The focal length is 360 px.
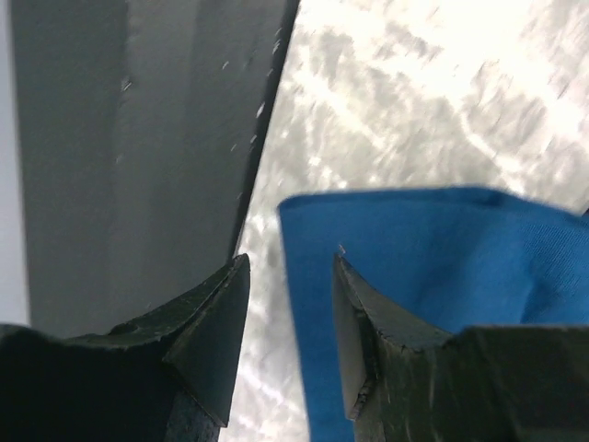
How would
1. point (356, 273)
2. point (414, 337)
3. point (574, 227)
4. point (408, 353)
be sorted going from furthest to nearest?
point (574, 227) → point (356, 273) → point (414, 337) → point (408, 353)

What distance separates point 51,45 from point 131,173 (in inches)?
2.52

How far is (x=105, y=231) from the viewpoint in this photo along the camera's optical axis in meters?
0.193

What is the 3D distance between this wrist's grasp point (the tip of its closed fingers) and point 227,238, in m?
0.049

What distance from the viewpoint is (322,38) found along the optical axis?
0.472 feet

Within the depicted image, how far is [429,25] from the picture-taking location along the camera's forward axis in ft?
0.448

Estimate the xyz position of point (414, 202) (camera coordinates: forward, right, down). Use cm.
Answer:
(16.2, 5.0, -0.8)

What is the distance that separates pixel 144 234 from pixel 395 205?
0.423 ft

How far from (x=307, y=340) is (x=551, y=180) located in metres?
0.141

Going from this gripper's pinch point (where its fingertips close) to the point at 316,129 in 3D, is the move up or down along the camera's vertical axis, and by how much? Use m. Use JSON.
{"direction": "up", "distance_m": 0.058}

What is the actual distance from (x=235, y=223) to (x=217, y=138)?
0.042 metres

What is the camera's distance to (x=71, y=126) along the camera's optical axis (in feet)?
0.566

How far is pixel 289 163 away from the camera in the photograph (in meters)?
0.166

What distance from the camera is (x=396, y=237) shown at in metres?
0.169

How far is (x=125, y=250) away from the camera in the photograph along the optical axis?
0.196m

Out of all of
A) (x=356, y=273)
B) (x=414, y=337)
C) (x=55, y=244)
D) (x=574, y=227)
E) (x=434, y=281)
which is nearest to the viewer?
(x=414, y=337)

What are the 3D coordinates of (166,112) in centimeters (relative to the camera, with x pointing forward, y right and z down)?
(16.3, -6.2, -4.8)

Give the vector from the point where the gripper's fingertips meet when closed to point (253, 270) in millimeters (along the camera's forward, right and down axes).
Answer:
(41, -20, 8)

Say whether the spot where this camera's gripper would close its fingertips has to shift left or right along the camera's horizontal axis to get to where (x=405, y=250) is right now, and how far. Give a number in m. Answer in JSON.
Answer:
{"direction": "right", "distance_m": 0.054}

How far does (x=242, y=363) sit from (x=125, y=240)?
0.098 m

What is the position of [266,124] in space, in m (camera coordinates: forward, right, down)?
(0.161, -0.016, -0.042)

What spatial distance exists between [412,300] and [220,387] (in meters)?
0.112

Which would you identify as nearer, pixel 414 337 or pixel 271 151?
pixel 414 337

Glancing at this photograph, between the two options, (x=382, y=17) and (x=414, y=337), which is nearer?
(x=414, y=337)

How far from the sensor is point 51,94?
0.551ft

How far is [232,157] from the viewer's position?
0.548 feet

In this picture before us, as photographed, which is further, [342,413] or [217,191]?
[342,413]
